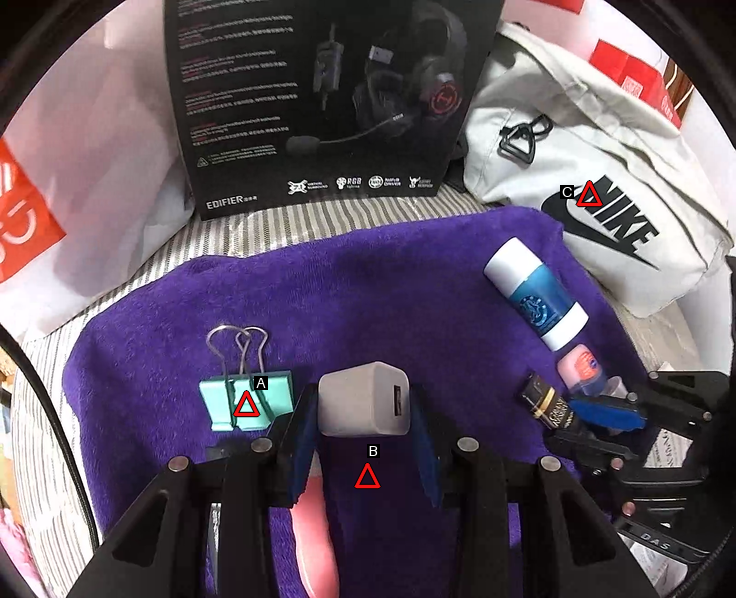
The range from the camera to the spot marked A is 113 millimetres.
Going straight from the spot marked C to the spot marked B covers 268 millimetres.
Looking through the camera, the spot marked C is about 165 millimetres away.
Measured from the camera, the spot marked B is 116 millimetres away.
